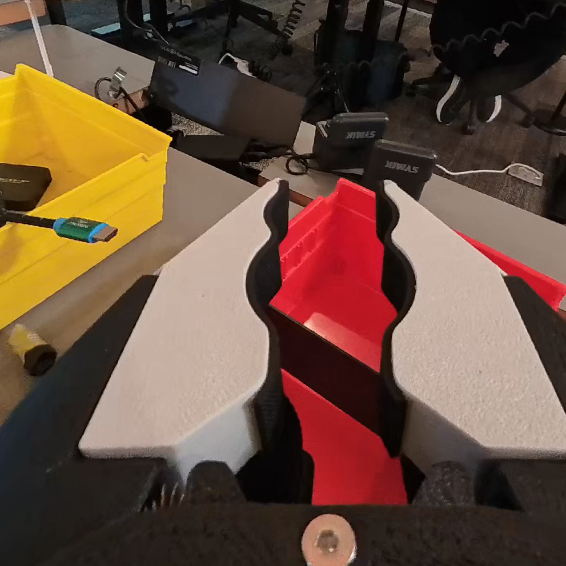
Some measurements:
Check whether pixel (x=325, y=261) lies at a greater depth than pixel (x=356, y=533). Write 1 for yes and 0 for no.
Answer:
1
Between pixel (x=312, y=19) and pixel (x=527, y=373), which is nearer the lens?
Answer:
Pixel (x=527, y=373)
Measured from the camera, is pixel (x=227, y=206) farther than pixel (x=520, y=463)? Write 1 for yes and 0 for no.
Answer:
1
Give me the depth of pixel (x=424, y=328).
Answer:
8.2 centimeters
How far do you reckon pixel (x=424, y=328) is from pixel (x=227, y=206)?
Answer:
46.6 centimeters
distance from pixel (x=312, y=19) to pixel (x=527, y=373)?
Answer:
344.1 centimeters
